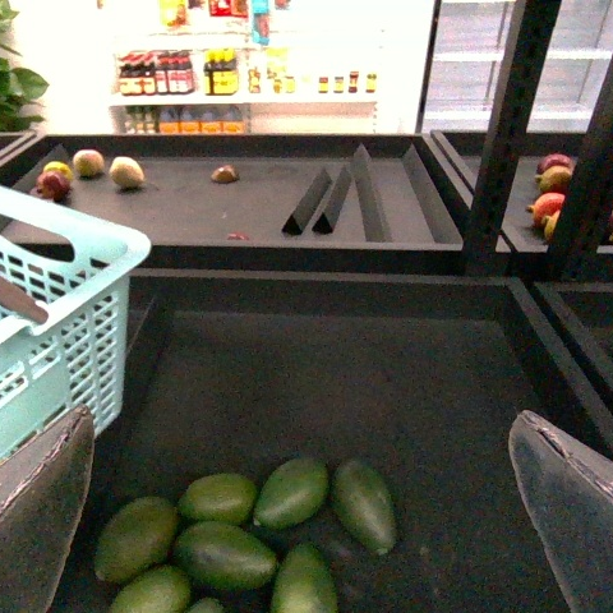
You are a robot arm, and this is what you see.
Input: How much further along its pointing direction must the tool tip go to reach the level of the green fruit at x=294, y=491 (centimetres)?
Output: 28.1 cm
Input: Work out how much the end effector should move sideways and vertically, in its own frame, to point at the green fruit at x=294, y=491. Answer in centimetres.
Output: 2.6 cm right and 34.7 cm down
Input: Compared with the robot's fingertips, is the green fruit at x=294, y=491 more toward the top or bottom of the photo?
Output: bottom
